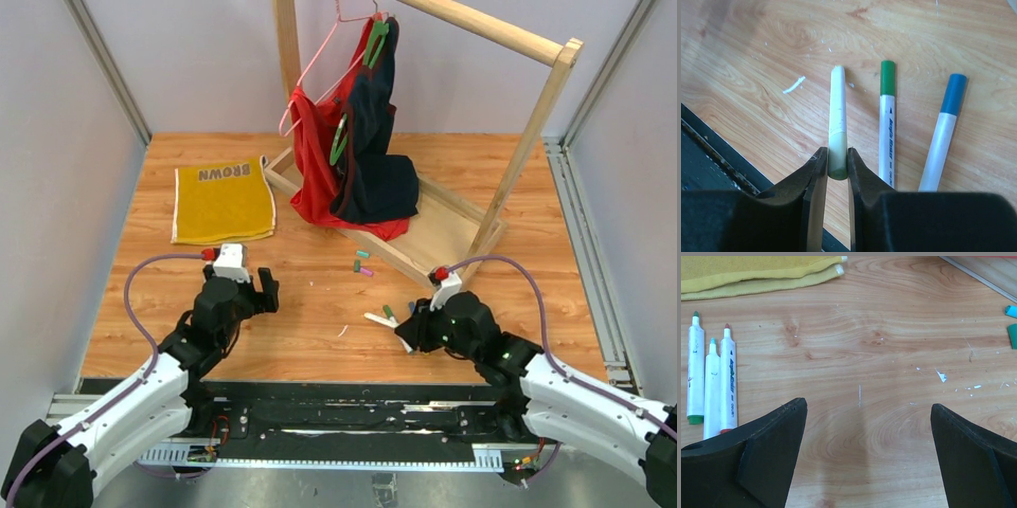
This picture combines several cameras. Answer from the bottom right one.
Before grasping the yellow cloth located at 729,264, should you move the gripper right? No.
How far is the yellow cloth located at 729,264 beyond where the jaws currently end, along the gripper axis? 6.7 inches.
